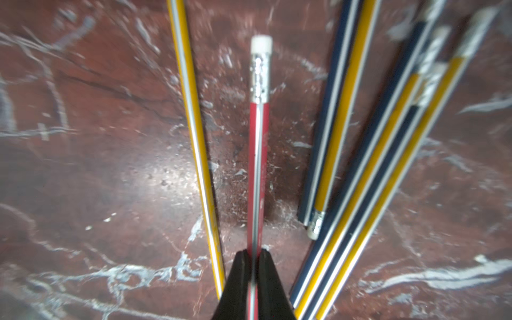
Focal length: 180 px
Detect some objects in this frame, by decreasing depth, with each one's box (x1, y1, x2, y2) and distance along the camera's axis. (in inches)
dark blue pencil: [291, 0, 445, 308]; 4.6 in
yellow pencil: [295, 26, 450, 318]; 3.9 in
yellow pencil: [167, 0, 225, 299]; 3.5 in
dark blue pencil: [298, 0, 360, 226]; 3.4 in
yellow pencil: [308, 0, 381, 240]; 3.2 in

